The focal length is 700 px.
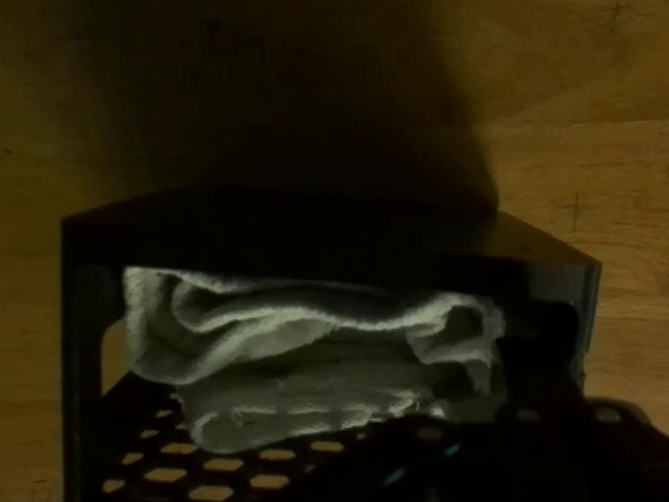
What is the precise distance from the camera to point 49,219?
312mm

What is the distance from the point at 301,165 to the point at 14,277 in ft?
0.438

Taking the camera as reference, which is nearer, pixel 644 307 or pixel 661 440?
pixel 661 440

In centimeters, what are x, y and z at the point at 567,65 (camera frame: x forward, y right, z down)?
(28.7, 9.6, -7.7)

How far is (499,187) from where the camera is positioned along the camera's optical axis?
0.979 ft

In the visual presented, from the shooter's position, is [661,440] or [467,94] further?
[467,94]

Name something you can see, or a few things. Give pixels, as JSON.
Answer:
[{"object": "white towel", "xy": [282, 323]}]

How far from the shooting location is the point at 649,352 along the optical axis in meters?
0.309

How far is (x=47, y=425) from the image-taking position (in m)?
0.329

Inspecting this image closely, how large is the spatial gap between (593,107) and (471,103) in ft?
0.170

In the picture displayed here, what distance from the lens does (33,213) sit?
0.311 meters

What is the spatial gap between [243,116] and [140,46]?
4.8 centimetres

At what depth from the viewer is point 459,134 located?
0.295 m

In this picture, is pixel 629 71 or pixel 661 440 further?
pixel 629 71

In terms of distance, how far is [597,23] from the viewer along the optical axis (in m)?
0.283

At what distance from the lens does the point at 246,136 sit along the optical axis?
11.83 inches

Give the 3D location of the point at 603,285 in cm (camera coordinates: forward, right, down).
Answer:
(30.4, 12.0, 1.5)

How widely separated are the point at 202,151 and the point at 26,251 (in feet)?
0.288
